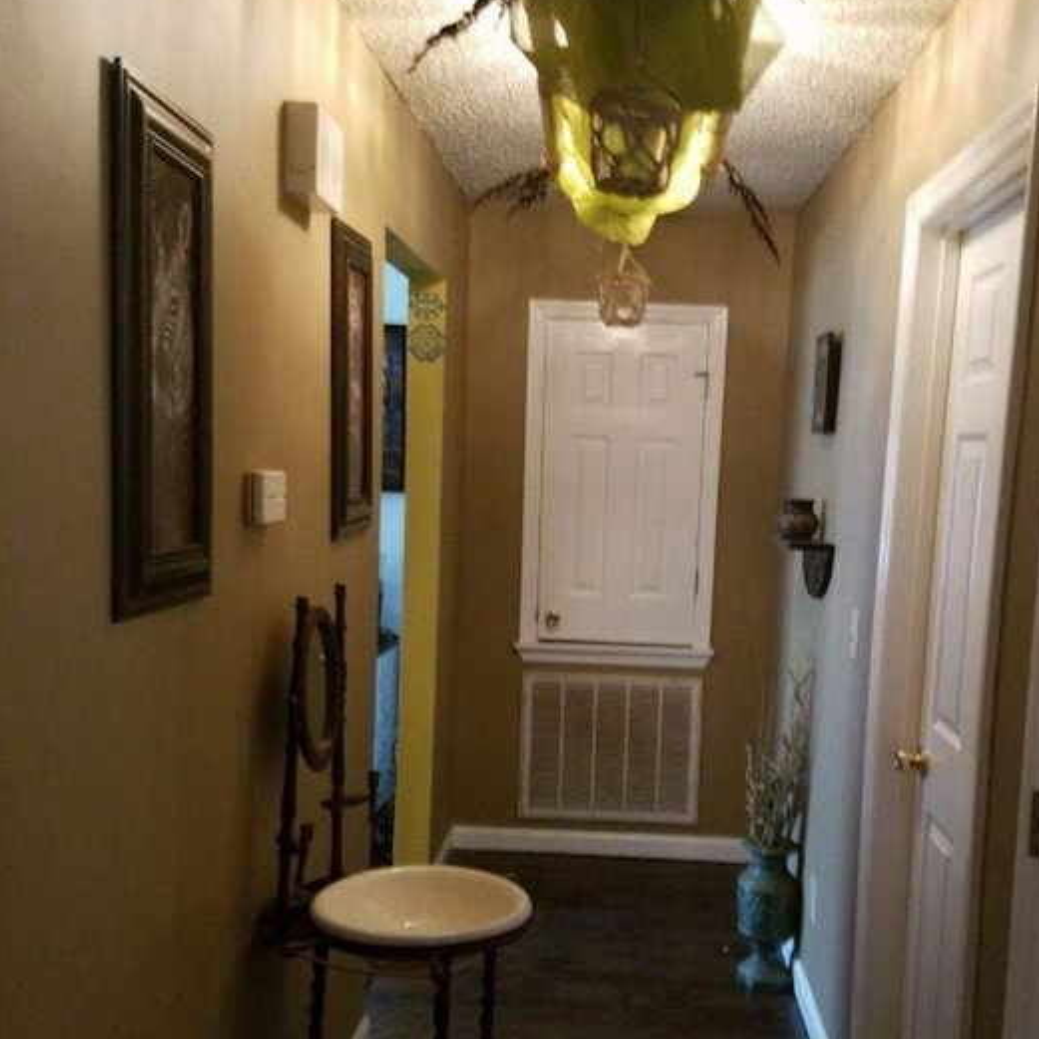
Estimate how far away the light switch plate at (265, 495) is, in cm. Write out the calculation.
Endpoints: (265, 469), (265, 527)
Physical size: about 9.7 cm
Size in the image = 527 - 469 = 58 px
Focal length: about 1140 px
Depth = focal length * physical size / size in the image = 1140 * 9.7 / 58 = 190.7 cm
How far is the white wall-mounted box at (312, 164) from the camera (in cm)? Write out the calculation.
Endpoints: (312, 102), (312, 209)
Physical size: about 18.9 cm
Size in the image = 209 - 102 = 107 px
Depth = focal length * physical size / size in the image = 1140 * 18.9 / 107 = 201.4 cm
